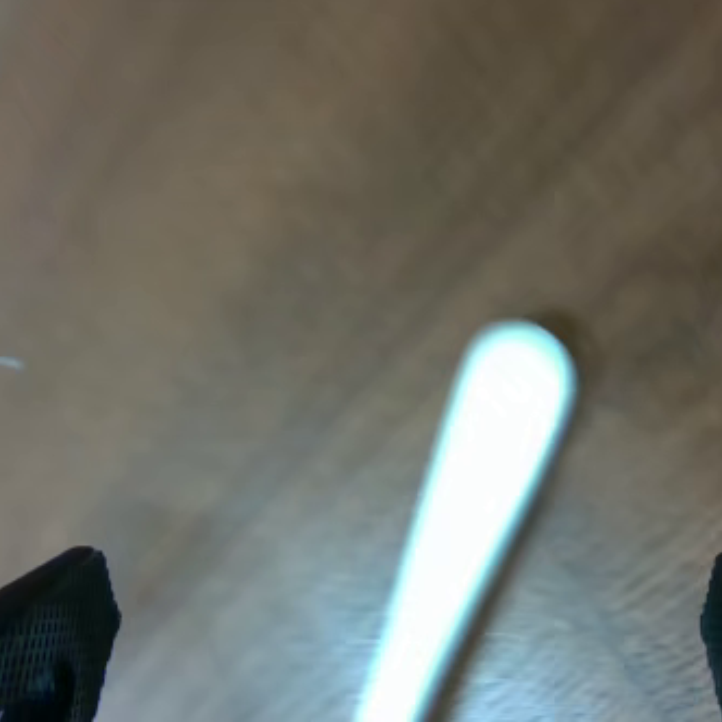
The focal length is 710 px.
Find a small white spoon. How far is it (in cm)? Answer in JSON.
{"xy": [514, 386], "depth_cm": 14.3}
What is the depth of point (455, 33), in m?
0.163
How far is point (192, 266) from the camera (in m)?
0.212
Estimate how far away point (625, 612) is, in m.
0.130
